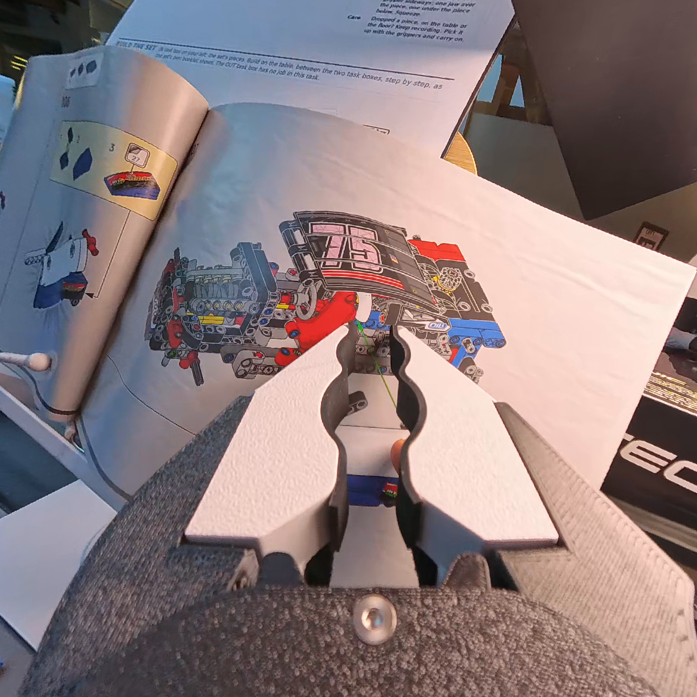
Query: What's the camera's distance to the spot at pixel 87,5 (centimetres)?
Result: The spot at pixel 87,5 sits about 498.7cm away.
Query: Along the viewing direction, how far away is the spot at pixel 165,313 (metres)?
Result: Estimated at 0.181m.
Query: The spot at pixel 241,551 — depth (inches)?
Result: Estimated at 2.4in.
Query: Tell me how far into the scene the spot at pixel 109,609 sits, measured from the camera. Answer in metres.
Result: It's about 0.056m away.
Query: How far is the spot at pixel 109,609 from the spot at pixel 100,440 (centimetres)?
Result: They're about 14.4cm apart.
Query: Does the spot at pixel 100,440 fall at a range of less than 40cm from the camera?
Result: yes
